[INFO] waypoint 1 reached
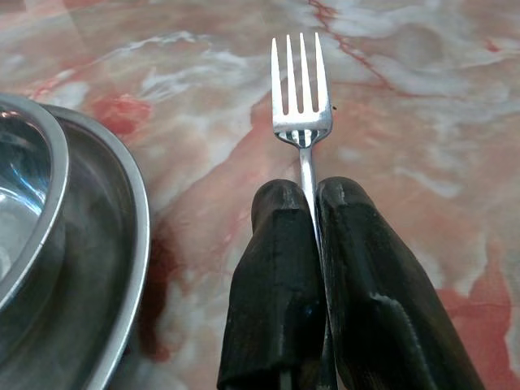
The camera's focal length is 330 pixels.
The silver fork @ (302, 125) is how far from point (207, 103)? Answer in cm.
9.5
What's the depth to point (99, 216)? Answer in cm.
14.1
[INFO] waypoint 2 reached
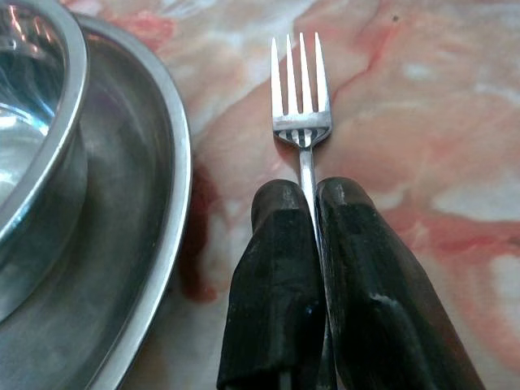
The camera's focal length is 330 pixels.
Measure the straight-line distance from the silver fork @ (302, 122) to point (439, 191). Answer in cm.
5.5
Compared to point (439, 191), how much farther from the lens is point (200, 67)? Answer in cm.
4.6
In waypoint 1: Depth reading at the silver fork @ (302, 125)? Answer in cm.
13.1
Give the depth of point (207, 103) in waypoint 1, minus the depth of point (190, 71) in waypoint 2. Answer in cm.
5.3
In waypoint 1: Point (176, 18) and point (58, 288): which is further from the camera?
point (176, 18)
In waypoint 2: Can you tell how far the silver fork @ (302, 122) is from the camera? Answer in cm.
13.0
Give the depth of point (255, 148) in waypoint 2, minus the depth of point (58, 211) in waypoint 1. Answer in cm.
3.1
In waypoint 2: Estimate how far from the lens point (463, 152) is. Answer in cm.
11.8
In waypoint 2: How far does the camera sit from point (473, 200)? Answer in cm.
10.7
